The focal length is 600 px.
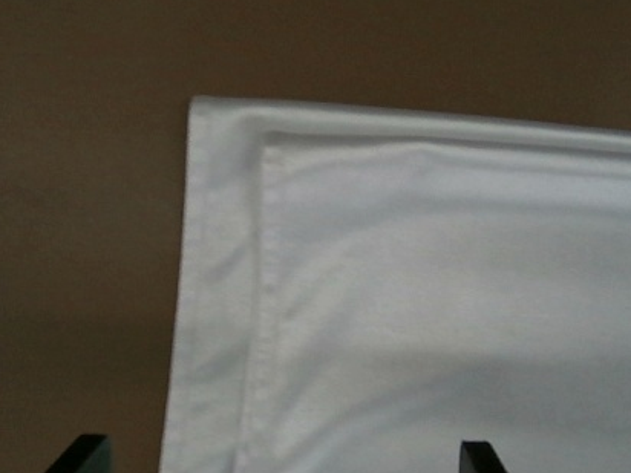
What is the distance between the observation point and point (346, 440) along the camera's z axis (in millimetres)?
314

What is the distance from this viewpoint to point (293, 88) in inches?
12.25

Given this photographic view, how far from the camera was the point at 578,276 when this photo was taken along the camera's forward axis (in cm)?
30.6

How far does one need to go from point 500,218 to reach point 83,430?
0.250 meters

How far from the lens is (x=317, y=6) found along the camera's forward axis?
0.309m

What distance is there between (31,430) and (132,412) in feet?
0.189

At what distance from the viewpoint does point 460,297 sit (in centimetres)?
30.9

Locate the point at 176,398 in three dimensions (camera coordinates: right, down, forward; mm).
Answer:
(-74, 87, 318)

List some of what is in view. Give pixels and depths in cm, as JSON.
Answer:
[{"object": "cloth", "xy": [501, 329], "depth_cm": 30.8}]

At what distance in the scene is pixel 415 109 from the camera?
308 mm

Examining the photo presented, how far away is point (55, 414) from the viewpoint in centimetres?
32.2

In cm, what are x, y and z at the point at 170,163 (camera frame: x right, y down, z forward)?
(-7.6, -3.9, 31.6)

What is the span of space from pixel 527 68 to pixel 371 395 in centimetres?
18.9

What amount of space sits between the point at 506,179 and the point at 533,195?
0.64 inches

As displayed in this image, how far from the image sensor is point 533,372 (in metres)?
0.308
